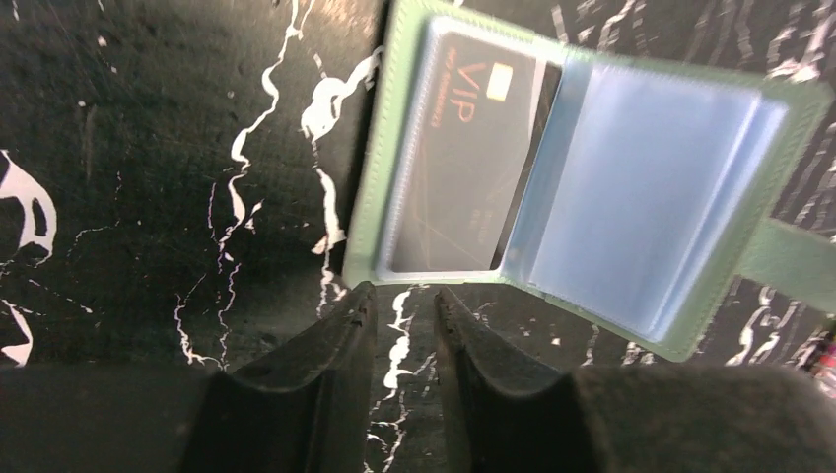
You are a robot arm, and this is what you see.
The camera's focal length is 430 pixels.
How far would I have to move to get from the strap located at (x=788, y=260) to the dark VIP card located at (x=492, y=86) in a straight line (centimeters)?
approx. 11.6 centimeters

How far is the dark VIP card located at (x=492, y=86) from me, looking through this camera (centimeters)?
approx. 15.4 centimeters

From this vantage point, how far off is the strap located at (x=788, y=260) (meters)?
approx. 0.141 meters

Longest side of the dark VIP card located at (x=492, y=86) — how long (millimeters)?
approx. 87 millimeters

